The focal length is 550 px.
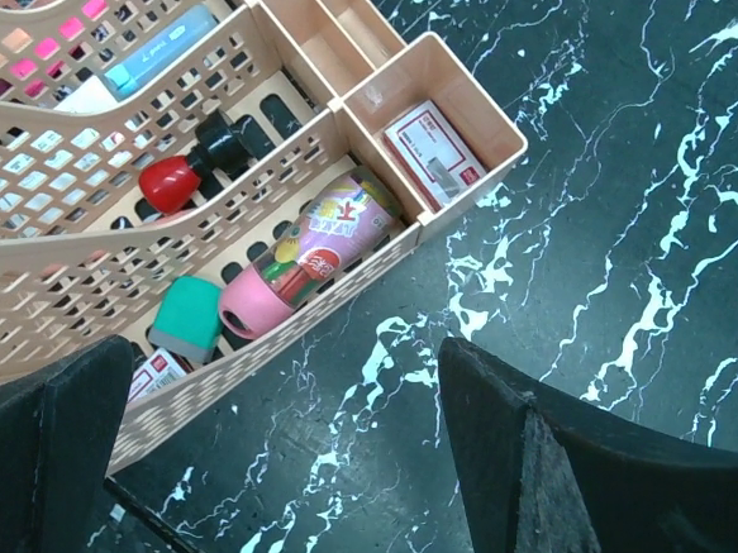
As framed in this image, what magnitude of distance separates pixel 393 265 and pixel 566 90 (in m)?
0.166

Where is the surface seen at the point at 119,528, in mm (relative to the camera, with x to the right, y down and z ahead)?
(-182, 184, 378)

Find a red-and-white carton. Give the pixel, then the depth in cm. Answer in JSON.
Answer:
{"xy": [431, 152], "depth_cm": 35.8}

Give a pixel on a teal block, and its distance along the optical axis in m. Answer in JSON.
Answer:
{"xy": [187, 316], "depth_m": 0.359}

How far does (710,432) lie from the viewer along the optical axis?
365mm

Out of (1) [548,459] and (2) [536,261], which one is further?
(2) [536,261]

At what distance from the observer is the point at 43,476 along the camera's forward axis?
0.304ft

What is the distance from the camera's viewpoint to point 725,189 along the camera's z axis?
1.234 ft

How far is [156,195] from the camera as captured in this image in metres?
0.358

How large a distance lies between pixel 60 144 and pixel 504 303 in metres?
0.291

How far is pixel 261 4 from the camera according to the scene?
30.1 cm

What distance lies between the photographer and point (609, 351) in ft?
1.219

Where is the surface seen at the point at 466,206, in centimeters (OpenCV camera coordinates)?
(6.2, -4.5, 36.4)

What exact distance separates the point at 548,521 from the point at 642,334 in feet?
1.057

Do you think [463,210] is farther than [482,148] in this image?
Yes

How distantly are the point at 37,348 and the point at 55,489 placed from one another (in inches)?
9.91

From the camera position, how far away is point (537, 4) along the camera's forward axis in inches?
15.38

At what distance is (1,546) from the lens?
80 mm

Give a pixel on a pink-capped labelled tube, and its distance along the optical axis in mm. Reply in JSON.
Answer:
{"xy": [304, 260], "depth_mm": 338}

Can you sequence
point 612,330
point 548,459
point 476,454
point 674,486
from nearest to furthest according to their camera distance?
point 674,486 → point 548,459 → point 476,454 → point 612,330
